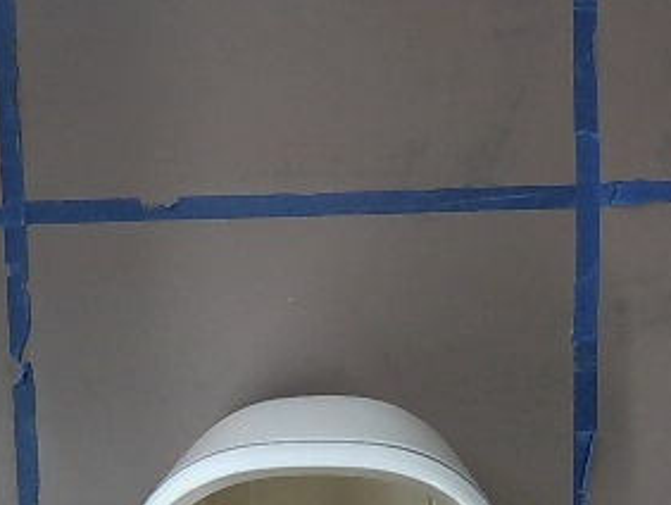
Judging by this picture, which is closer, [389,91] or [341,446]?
[341,446]

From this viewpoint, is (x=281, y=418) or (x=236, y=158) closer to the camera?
(x=281, y=418)

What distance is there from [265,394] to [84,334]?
82 millimetres

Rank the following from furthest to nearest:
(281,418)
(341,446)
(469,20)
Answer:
1. (469,20)
2. (281,418)
3. (341,446)

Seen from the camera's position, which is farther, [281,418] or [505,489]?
[505,489]

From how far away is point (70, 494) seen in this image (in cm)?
47.7

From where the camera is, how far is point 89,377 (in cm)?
47.3

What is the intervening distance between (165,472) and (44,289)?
95 millimetres

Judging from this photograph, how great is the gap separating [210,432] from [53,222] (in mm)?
118

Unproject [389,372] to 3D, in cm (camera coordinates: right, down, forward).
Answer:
(2.3, 5.2, 47.2)

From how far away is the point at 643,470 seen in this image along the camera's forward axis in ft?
1.555

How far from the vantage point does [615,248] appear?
468mm

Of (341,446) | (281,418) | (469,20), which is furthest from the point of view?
(469,20)

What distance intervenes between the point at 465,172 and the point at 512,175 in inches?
0.79

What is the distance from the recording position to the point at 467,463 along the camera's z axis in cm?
47.5

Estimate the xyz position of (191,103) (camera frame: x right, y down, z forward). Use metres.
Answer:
(-0.060, -0.062, 0.465)

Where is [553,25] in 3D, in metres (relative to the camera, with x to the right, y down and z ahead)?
(0.090, -0.093, 0.462)

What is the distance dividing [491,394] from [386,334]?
5.2cm

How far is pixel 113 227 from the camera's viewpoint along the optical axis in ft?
1.537

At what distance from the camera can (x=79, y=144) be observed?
1.528ft

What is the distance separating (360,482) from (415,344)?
6.3 centimetres

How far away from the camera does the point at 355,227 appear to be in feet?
1.536

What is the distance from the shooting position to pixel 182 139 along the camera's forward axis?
0.466 meters
